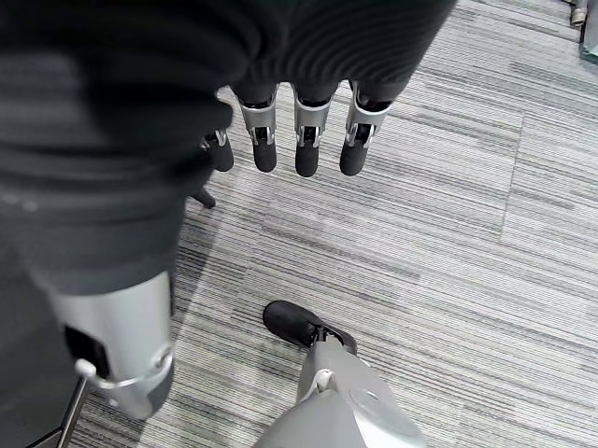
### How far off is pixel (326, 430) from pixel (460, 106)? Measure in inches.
27.9 in.

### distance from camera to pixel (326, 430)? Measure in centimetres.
18.3 cm.

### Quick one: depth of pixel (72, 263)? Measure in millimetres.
63 mm.

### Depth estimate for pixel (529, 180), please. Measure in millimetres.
605 mm.

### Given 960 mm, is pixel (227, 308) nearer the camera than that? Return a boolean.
True

